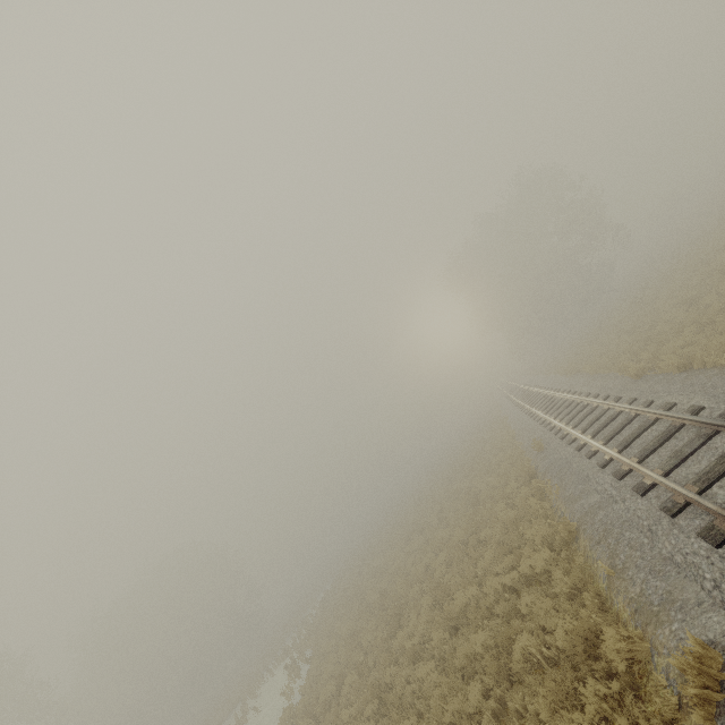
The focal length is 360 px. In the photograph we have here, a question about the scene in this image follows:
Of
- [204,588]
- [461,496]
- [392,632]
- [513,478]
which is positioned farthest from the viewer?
[204,588]

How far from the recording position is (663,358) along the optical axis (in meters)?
12.6

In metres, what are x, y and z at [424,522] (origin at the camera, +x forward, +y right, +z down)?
(23.30, 3.97, 10.30)

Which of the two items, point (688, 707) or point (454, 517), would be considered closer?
point (688, 707)

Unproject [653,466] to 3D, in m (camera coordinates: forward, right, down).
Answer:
(8.12, 6.51, 2.32)

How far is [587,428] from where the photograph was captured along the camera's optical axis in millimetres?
13172

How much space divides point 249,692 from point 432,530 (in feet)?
66.2

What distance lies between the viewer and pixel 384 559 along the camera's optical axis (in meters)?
25.3

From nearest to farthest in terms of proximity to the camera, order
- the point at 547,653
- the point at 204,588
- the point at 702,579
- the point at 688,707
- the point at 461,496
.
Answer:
the point at 688,707, the point at 702,579, the point at 547,653, the point at 461,496, the point at 204,588

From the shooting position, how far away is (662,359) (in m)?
13.7

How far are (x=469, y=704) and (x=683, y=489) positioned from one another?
18.8 ft

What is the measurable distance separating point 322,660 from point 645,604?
18279mm

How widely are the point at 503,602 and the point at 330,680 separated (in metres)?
10.9

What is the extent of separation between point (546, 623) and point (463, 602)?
3.68 m

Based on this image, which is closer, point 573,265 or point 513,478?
point 513,478

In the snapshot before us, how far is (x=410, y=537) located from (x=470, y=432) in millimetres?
24336

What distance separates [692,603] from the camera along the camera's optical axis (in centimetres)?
505

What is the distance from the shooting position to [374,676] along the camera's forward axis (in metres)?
12.3

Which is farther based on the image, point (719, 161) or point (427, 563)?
point (719, 161)
